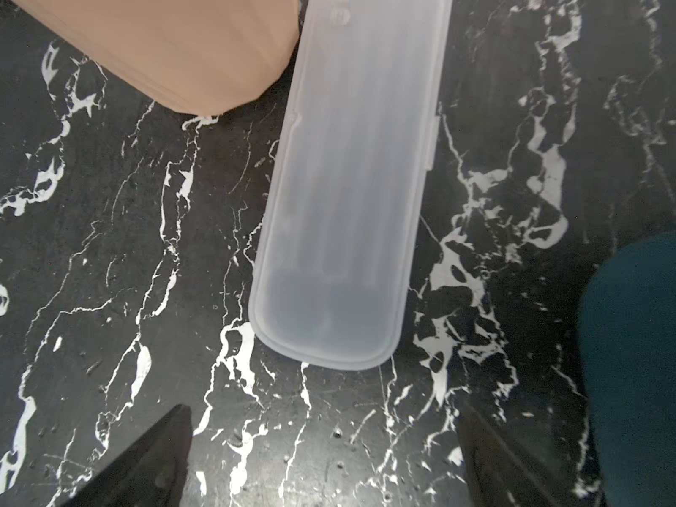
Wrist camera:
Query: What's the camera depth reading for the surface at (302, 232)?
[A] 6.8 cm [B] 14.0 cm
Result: [B]
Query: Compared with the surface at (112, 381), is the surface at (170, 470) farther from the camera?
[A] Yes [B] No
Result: [B]
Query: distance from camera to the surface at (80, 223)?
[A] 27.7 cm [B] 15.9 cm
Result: [B]
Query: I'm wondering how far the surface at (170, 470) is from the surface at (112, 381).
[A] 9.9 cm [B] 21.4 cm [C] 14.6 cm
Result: [A]
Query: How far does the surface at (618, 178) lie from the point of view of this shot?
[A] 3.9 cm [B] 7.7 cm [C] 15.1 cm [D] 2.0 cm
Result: [C]
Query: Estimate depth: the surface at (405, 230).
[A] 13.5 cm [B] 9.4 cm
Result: [A]
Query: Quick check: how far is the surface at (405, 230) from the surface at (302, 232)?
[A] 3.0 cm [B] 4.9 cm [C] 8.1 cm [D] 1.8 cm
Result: [B]
